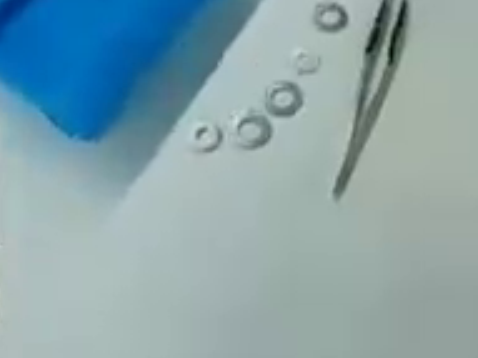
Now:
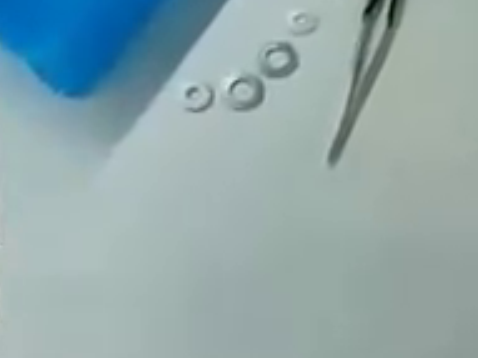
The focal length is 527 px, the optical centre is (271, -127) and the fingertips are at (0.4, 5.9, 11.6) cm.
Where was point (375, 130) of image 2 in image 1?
[379, 164]
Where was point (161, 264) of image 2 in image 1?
[174, 297]
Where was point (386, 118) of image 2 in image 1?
[391, 153]
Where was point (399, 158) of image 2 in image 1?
[404, 192]
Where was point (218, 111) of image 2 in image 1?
[227, 150]
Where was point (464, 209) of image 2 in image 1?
[467, 237]
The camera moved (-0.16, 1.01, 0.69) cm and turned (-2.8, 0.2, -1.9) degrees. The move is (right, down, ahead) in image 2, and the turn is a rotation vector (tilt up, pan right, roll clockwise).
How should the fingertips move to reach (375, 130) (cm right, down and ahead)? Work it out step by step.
Match in image 1: (379, 164)
Lens distortion: too large to triangulate
Depth ≈ 20.8 cm
Right of the camera ≈ 4.5 cm
Down from the camera ≈ 11.3 cm
Offset = (right, down, depth) - fingertips = (4.5, 11.3, 20.8) - (0.4, 5.9, 11.6) = (4.1, 5.4, 9.2) cm
If I closed now, would that point be between the fingertips? no
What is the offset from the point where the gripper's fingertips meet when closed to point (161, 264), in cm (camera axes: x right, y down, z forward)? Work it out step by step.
Match in image 1: (174, 297)
Lens distortion: too large to triangulate
Depth ≈ 16.1 cm
Right of the camera ≈ -4.3 cm
Down from the camera ≈ 15.3 cm
Offset = (right, down, depth) - fingertips = (-4.3, 15.3, 16.1) - (0.4, 5.9, 11.6) = (-4.7, 9.4, 4.5) cm
If I closed now, would that point be between the fingertips? no
